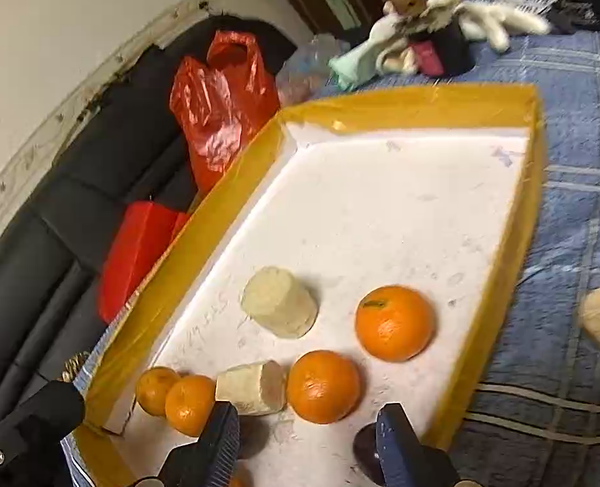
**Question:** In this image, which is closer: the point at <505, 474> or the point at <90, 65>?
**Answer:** the point at <505, 474>

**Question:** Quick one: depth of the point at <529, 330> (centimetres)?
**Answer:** 15.7 centimeters

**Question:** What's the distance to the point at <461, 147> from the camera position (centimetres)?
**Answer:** 25.7 centimeters

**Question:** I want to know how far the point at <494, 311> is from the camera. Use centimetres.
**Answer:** 14.5 centimeters

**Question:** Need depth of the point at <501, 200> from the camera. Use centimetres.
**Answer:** 21.1 centimeters

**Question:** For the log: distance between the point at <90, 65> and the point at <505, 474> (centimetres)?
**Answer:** 148.7 centimeters

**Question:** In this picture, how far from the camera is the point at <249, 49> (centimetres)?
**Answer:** 75.0 centimeters

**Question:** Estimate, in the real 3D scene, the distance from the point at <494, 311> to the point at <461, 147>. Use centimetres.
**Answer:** 15.0 centimeters

